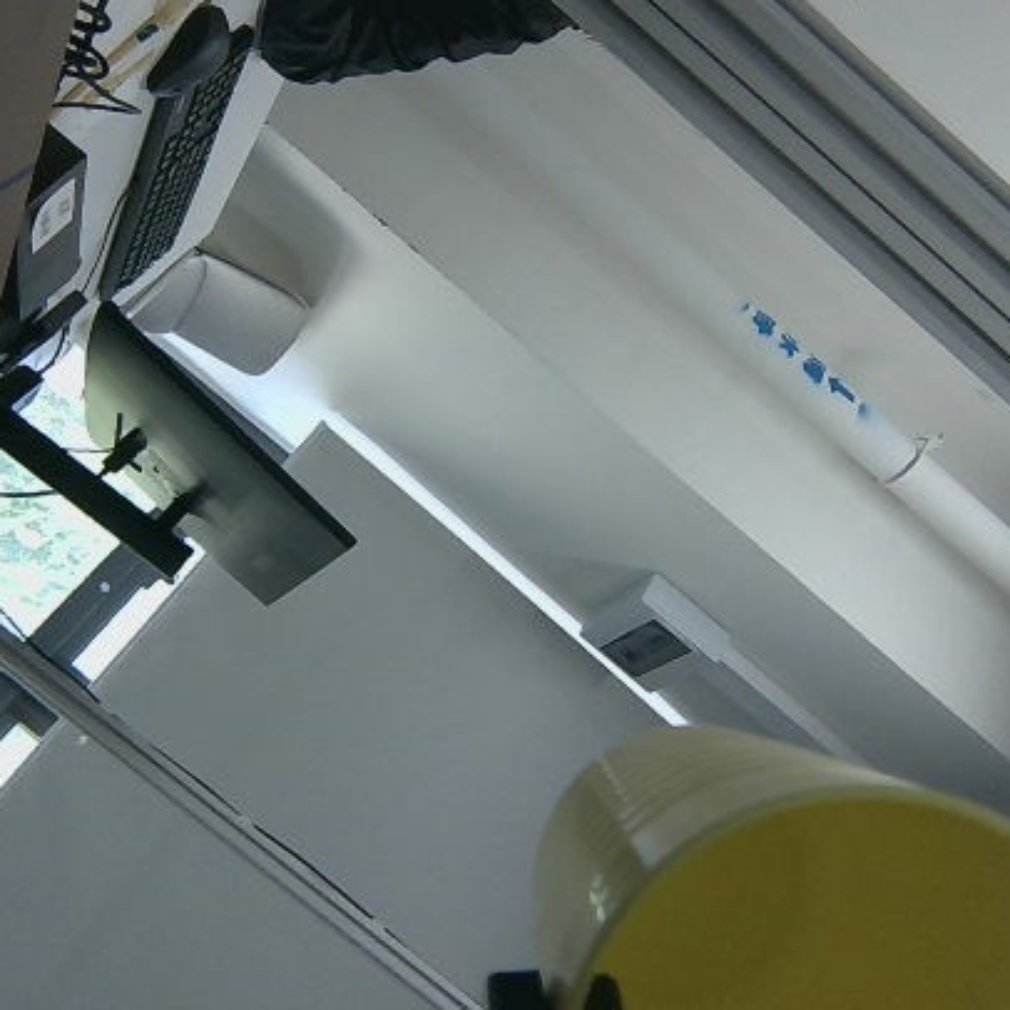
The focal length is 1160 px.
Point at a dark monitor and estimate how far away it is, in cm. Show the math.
Pixel: (227, 493)
Edge pixels: (87, 357), (307, 577)
Apparent size = sqrt((307 - 87)^2 + (577 - 357)^2) = 311 px
True size: about 31.1 cm
Depth = focal length * true size / apparent size = 1160 * 31.1 / 311 = 116.0 cm
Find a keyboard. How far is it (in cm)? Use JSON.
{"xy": [182, 128], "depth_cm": 127.3}
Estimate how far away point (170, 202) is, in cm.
143.9
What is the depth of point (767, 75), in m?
0.46
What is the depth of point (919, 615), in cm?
259.7
